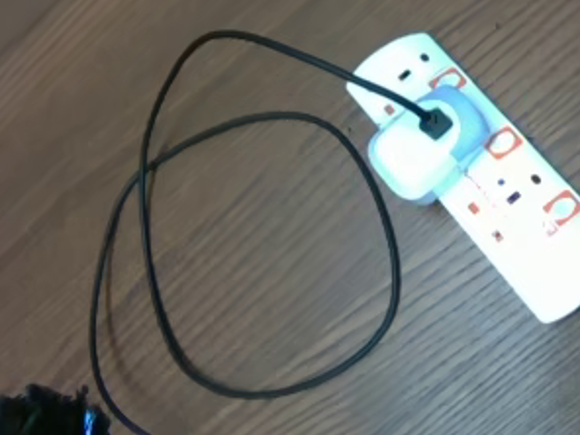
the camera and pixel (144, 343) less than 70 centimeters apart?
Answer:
Yes
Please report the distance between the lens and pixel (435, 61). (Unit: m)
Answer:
Approximately 0.402 meters.
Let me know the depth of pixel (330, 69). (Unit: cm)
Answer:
Its depth is about 44.5 centimeters.
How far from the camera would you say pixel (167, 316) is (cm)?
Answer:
About 48.8 centimeters.
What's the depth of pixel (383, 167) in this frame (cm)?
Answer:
I'd say 37.5 centimeters.
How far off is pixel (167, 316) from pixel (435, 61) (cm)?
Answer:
Around 26.5 centimeters.
